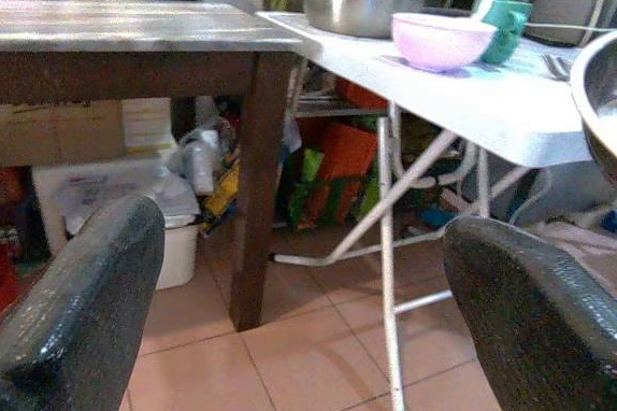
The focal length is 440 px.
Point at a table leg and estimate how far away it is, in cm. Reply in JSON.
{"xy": [267, 97], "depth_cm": 76.8}
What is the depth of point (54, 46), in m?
0.575
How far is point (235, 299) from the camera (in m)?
1.045
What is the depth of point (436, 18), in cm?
68.3
